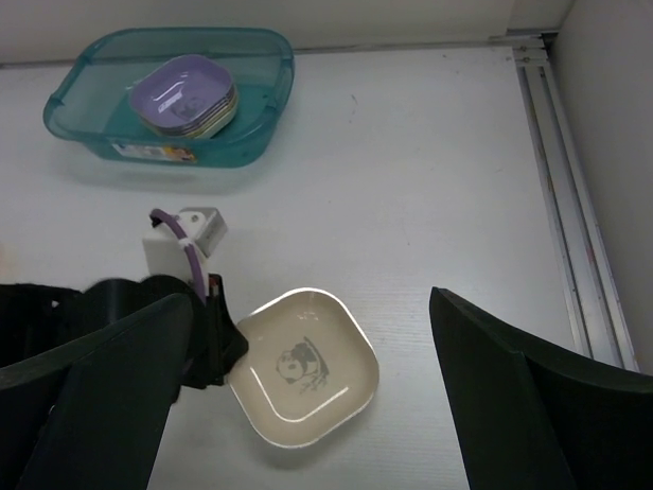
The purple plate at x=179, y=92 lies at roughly twenty-six inches from the camera.
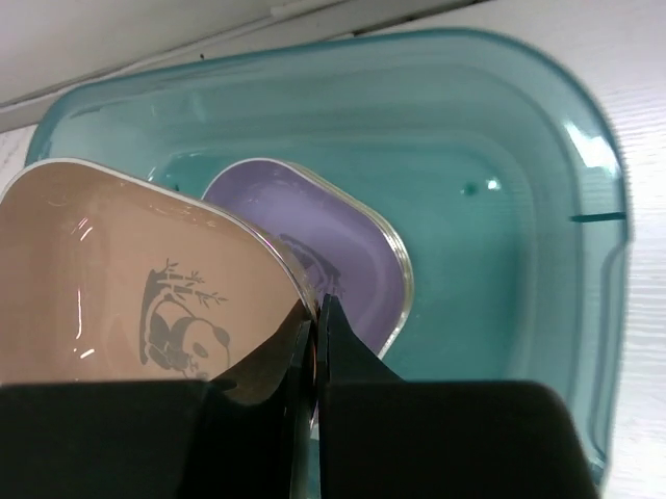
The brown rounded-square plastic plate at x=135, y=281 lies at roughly seven inches from the camera.
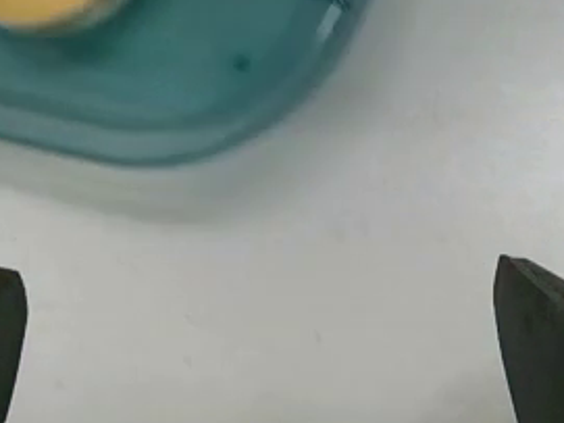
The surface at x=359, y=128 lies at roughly fourteen inches from the camera.
